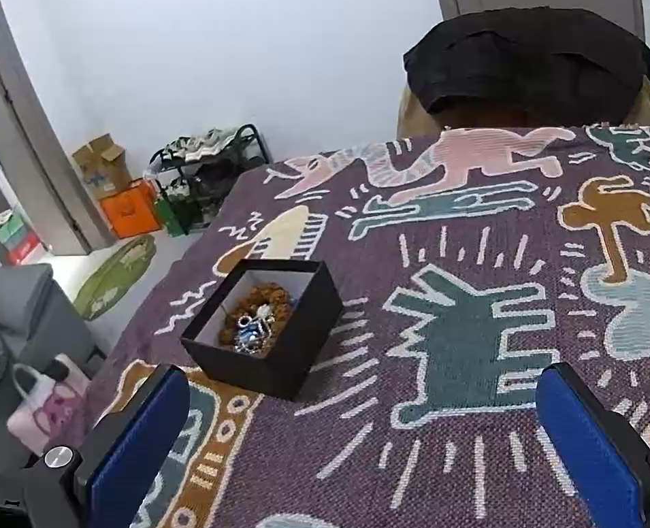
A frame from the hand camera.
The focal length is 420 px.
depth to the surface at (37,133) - 226 centimetres.
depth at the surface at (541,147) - 52 centimetres.
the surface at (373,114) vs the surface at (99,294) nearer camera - The surface at (373,114).
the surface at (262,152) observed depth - 213 centimetres.
